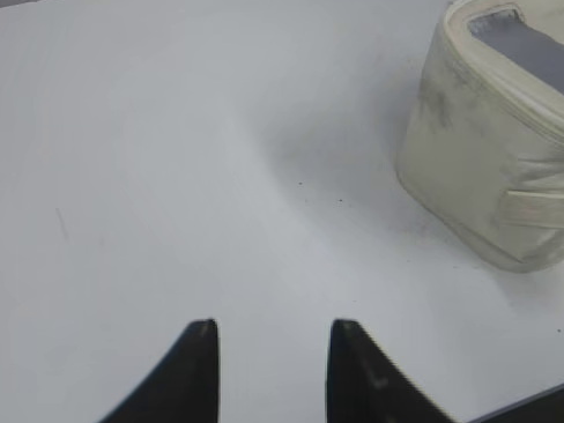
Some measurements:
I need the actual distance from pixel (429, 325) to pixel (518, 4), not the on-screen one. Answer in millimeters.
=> distance from pixel (429, 325) to pixel (518, 4) is roughly 220 millimeters
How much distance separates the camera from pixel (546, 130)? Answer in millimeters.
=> The z-distance from the camera to pixel (546, 130) is 318 millimeters.
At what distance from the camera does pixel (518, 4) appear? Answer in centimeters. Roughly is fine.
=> Pixel (518, 4) is at a depth of 38 centimeters.
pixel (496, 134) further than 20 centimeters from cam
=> yes
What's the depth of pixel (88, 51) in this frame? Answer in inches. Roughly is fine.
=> The range from the camera to pixel (88, 51) is 22 inches.
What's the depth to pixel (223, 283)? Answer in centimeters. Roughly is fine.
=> The camera is separated from pixel (223, 283) by 40 centimeters.
